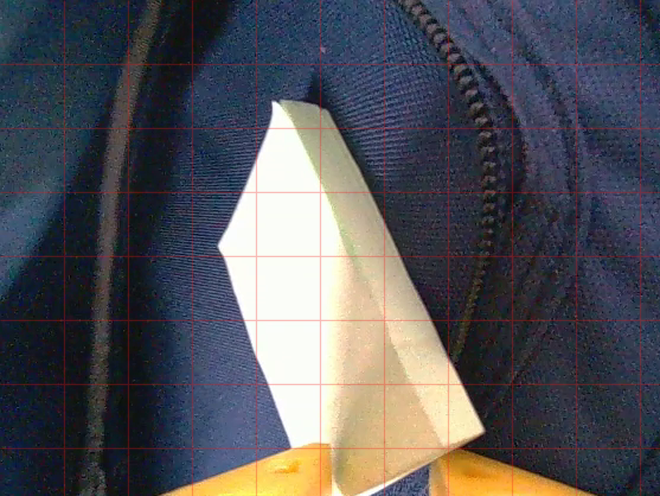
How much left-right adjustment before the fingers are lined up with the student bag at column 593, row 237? right: 1.3 in
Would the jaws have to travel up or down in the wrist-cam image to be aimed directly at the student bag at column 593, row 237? up
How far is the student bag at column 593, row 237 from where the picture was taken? 2.8 in
